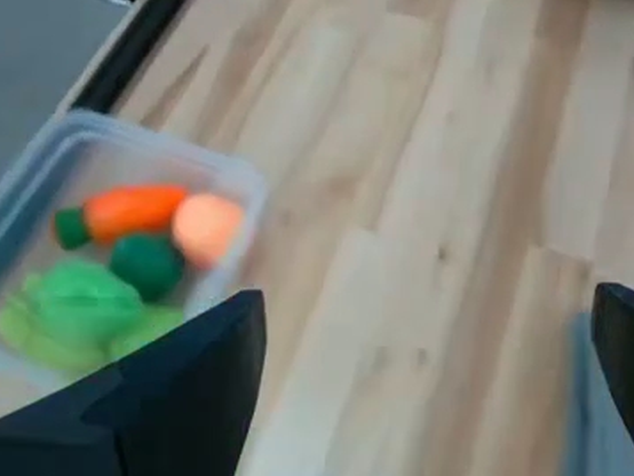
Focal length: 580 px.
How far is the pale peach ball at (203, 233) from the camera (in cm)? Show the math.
True size ≈ 4.7 cm
Edges: (190, 260), (221, 196)
Size in pixels = √((221 − 190)² + (260 − 196)²) = 71 px
Depth = focal length × true size ÷ size in pixels = 580 × 4.7 ÷ 71 = 38.4 cm
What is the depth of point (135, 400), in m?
0.065
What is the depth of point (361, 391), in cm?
37.4
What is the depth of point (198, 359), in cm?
7.7
